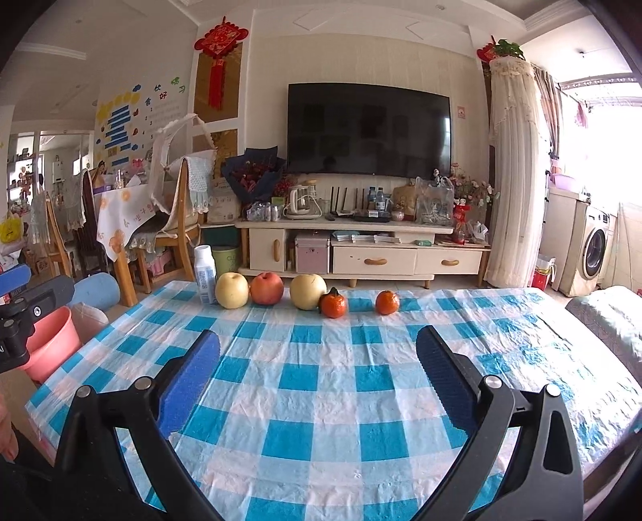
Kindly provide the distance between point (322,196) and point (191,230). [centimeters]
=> 96.2 centimeters
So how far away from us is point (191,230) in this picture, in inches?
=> 60.7 inches
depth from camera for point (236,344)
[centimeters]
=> 40.5 centimeters
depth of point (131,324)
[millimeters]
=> 419 millimeters
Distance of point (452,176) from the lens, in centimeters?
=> 158.0 centimeters
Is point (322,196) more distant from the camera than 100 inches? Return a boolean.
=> False
